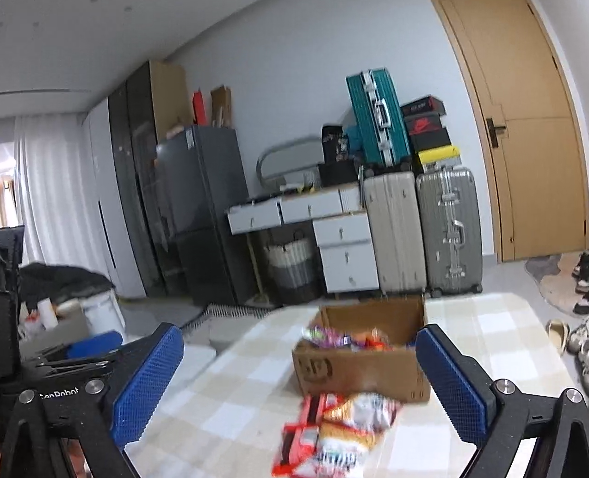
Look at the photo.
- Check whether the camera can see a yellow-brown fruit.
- No.
